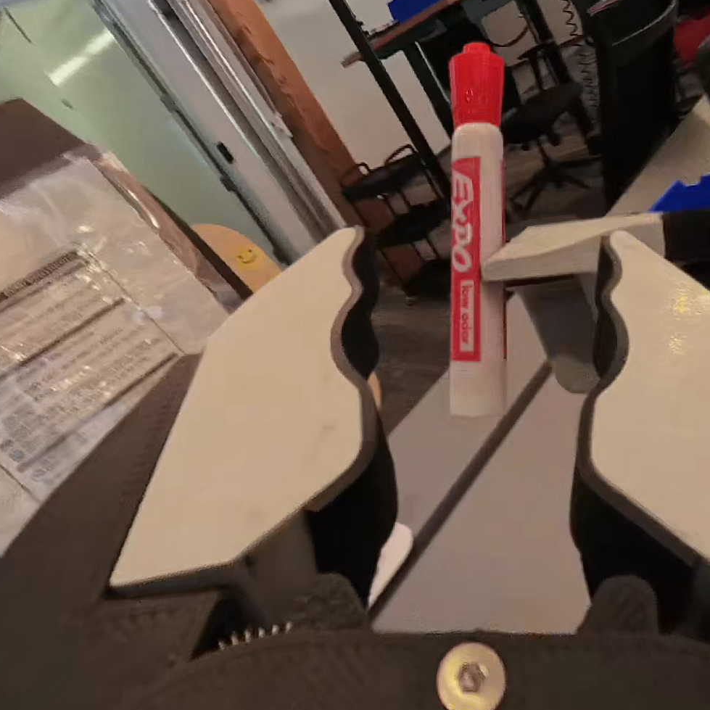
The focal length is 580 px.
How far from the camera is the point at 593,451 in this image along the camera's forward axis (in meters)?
0.07

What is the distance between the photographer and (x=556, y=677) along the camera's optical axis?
0.05 m

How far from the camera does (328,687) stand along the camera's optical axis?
5.5 centimetres

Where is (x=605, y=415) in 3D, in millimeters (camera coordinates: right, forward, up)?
(35, 76, -8)

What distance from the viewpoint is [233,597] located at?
6.9 centimetres

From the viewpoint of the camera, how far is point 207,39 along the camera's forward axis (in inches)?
178.14

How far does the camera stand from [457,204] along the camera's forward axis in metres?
0.18

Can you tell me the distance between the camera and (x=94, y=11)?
394.9 centimetres

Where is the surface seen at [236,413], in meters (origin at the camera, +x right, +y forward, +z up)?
(-0.014, 0.087, -0.007)

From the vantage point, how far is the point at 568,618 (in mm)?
414

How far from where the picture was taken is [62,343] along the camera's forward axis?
47.9cm

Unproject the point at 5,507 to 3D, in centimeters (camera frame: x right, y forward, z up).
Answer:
(-21.1, 45.4, -9.0)
